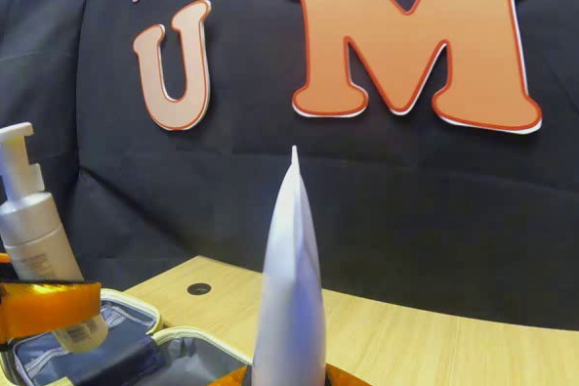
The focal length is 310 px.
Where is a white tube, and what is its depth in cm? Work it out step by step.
Location: (288, 362)
Edges: (261, 299), (321, 299)
Size in the image = 321 - 261 = 60 px
Physical size ~ 2.0 cm
Depth = focal length * physical size / size in the image = 310 * 2.0 / 60 = 10.3 cm
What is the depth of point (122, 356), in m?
0.35
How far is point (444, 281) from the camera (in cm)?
50.5
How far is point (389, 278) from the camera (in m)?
0.56
